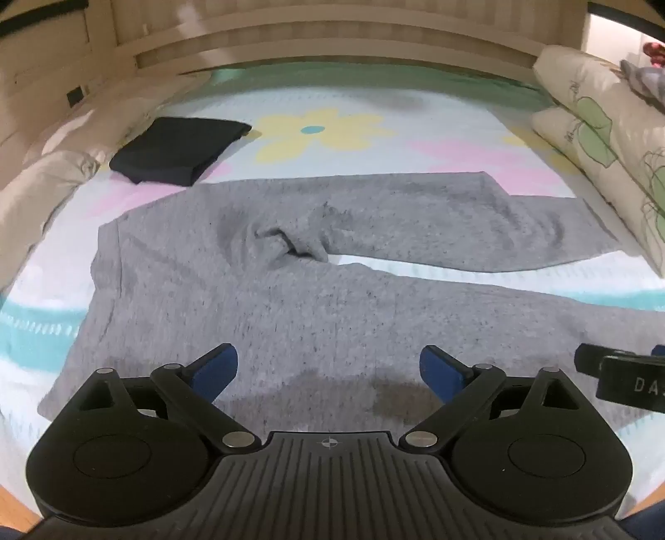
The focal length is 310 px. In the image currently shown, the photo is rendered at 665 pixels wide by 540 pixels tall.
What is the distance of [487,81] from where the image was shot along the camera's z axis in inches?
31.14

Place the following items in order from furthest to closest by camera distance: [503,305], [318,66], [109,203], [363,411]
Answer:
[318,66] → [109,203] → [503,305] → [363,411]

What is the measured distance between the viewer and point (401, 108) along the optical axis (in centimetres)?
62.5

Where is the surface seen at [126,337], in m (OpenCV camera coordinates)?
(-0.207, 0.065, 0.269)

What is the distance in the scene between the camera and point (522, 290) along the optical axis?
287 millimetres

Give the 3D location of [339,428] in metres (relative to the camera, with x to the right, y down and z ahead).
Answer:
(0.014, 0.121, 0.219)

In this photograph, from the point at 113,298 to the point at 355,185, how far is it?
35.2 cm

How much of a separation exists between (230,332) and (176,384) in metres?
0.201

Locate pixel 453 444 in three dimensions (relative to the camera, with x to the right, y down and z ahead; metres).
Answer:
(0.032, 0.040, 0.060)

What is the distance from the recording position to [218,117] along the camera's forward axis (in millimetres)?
646

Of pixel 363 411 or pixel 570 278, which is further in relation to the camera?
pixel 570 278

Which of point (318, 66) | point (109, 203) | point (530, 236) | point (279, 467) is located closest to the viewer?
point (279, 467)

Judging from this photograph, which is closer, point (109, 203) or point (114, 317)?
point (114, 317)

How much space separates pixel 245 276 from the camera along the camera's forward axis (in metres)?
0.314

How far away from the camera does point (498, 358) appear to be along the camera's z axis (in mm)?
245

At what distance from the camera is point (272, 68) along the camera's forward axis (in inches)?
33.92

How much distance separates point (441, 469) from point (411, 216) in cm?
34.5

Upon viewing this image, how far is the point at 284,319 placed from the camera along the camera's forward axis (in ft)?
0.941

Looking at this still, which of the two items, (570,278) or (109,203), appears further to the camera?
(109,203)

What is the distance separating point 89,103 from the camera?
63.0 centimetres

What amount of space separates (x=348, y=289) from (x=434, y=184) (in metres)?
0.225

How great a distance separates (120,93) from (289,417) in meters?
1.064

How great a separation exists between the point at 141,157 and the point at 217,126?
168 mm
